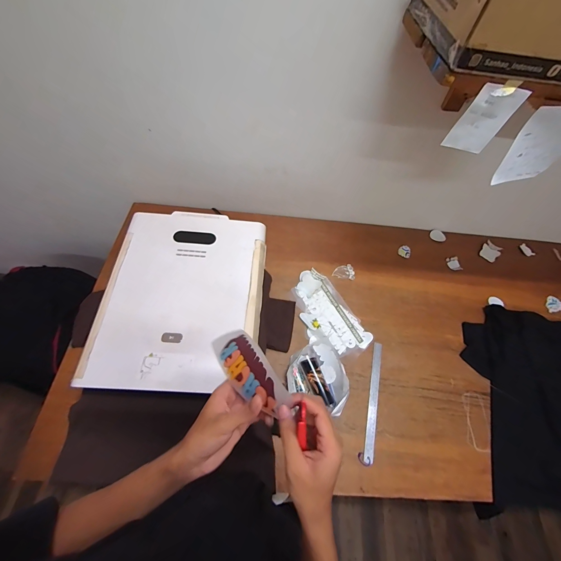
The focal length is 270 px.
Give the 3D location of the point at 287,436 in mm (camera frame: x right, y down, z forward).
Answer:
(8, 177, 310)

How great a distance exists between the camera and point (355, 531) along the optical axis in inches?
51.14

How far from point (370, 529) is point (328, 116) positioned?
5.932 feet

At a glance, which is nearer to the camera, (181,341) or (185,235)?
(181,341)

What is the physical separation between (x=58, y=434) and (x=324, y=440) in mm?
791

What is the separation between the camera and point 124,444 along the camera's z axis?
2.345 ft

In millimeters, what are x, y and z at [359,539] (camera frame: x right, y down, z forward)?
(373, 1224, 1288)

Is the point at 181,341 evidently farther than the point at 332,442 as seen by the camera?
Yes

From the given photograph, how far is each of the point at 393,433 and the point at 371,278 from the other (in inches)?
19.56

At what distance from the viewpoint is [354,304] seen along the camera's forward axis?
3.143 feet

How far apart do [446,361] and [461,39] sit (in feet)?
2.71

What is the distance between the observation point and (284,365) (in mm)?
824

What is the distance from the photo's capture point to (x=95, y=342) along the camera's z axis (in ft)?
2.11

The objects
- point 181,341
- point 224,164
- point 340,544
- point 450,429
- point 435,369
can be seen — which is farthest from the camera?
point 340,544

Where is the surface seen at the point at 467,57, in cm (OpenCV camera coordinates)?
(26.6, -31.7, 38.6)

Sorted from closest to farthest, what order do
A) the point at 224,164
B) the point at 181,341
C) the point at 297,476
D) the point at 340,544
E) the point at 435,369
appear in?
the point at 297,476, the point at 181,341, the point at 435,369, the point at 224,164, the point at 340,544

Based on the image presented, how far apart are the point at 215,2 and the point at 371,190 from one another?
0.70m

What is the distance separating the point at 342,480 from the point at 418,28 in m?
1.03

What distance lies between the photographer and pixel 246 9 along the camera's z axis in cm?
61.5

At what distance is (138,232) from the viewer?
79.2 cm

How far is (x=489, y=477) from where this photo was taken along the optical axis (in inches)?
28.98

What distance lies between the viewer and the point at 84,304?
0.85 m

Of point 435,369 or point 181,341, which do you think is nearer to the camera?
point 181,341
